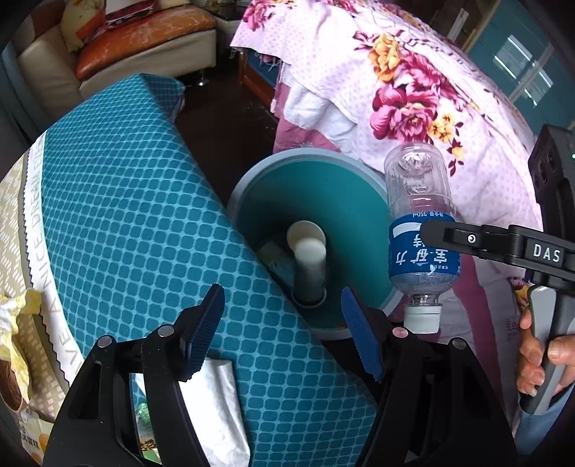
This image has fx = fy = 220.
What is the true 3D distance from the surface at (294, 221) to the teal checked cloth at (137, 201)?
Looks like 289 mm.
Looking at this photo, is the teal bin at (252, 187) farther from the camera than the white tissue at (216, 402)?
yes
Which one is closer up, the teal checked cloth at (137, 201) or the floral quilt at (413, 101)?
Pretty sure it's the teal checked cloth.
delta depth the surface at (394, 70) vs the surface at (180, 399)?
I'd say 187 mm.
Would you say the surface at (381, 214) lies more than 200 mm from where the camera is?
yes
